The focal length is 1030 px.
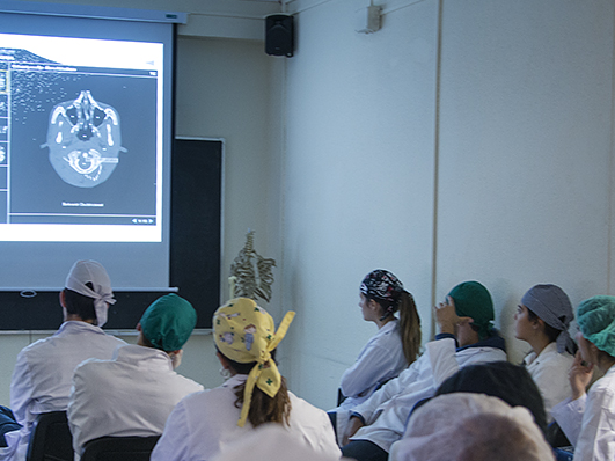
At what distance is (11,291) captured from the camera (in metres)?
6.61

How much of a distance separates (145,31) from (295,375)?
261 cm

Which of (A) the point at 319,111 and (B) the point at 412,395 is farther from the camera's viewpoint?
(A) the point at 319,111

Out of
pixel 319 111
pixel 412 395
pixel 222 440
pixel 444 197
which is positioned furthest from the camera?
pixel 319 111

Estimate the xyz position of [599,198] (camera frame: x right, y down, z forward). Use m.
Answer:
(1.22, -0.13, 4.48)

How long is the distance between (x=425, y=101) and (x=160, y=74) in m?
2.13

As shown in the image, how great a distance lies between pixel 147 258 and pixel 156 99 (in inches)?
43.5

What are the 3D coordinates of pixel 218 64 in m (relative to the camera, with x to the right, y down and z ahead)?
(-0.65, -1.20, 7.47)

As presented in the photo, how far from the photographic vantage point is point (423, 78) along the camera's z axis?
581 centimetres

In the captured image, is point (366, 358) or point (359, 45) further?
point (359, 45)

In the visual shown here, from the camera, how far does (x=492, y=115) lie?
5225 millimetres

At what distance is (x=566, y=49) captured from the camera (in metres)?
4.73

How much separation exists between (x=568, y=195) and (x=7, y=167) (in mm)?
3655

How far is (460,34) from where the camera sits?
5.50 m

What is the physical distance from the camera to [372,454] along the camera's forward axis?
4.48 metres

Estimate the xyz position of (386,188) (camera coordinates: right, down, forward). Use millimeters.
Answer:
(454, -244, 6128)

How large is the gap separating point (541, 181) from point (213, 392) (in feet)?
7.93

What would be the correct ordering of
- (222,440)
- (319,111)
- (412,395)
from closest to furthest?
(222,440) < (412,395) < (319,111)

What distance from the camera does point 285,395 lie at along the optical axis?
2939 mm

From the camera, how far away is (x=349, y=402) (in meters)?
5.31

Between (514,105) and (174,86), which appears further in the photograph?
(174,86)

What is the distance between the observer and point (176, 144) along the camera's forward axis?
7221 mm

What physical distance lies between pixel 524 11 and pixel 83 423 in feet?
9.57
